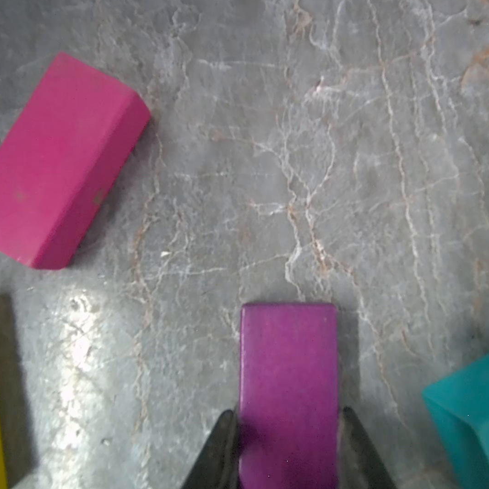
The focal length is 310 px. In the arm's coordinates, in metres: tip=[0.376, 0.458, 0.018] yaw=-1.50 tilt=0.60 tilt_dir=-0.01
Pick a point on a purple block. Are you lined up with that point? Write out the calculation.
Purple block: pixel (288, 350)
Spot straight below the gripper: (288, 424)
Gap right in the image ≈ 0.000 m
Gap up in the image ≈ 0.022 m
Image right, in the arm's axes = (cos(yaw), sin(yaw)) = (cos(-1.50), sin(-1.50)) = (0.071, -0.997)
Image up, in the arm's axes = (-sin(yaw), cos(yaw)) = (0.997, 0.071)
Move = gap right · image right + gap up · image up = 0.000 · (0.071, -0.997) + 0.022 · (0.997, 0.071) = (0.022, 0.002) m
Goal = tip + move = (0.376, 0.458) + (0.022, 0.002) = (0.398, 0.460) m
Distance to move = √(0.022² + 0.002²) = 0.022 m
Lined up (within 0.02 m)? 0.022 ≥ 0.02, so no
